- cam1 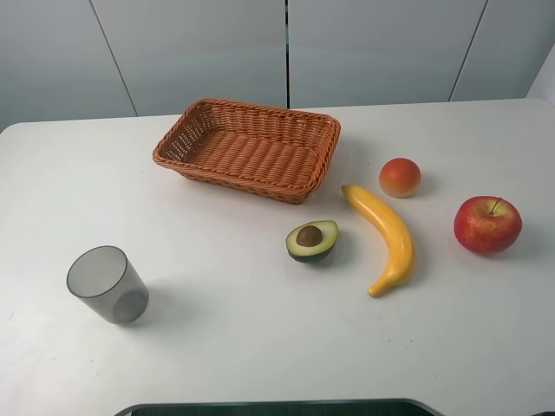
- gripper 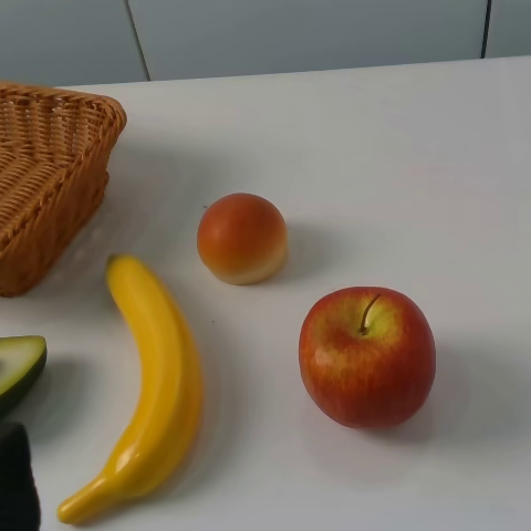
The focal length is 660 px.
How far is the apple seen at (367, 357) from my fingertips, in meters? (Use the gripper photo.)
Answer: 0.235
